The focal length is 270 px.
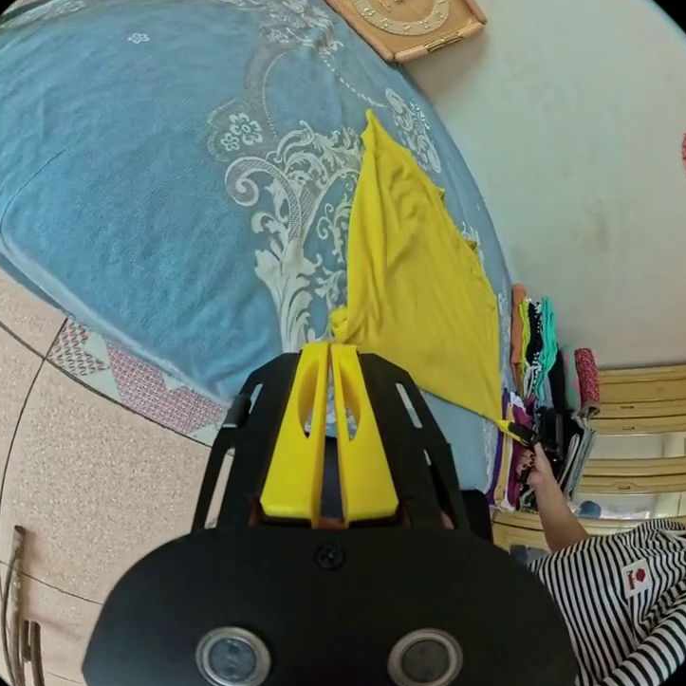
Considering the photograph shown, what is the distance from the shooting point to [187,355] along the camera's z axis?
0.690 ft

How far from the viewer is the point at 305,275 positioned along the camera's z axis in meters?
0.284

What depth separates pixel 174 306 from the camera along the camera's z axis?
0.188 meters

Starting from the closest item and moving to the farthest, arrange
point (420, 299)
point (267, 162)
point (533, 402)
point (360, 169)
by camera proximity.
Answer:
point (267, 162)
point (360, 169)
point (420, 299)
point (533, 402)

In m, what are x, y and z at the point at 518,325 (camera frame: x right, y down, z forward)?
(0.889, -0.093, 1.182)

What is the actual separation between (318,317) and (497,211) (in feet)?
4.188

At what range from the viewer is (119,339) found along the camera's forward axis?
0.175 meters

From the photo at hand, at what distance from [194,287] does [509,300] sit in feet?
4.900

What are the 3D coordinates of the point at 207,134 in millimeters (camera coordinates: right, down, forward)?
(-134, -214, 200)

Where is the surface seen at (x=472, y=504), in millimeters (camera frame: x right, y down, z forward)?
(394, 475, 652)

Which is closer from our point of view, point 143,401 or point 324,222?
point 324,222

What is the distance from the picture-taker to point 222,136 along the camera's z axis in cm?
21.3

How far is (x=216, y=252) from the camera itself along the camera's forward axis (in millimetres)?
209

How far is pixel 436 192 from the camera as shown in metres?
0.572

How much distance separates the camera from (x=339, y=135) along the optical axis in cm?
35.7

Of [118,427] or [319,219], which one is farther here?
[118,427]

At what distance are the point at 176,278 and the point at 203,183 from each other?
3.83 inches

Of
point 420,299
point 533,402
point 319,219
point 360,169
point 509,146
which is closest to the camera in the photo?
point 319,219

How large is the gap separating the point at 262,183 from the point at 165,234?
12.6cm

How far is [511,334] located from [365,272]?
3.849 ft

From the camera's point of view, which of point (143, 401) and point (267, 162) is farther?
point (143, 401)

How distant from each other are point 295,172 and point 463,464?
0.730 m

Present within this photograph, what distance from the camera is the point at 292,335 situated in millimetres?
259
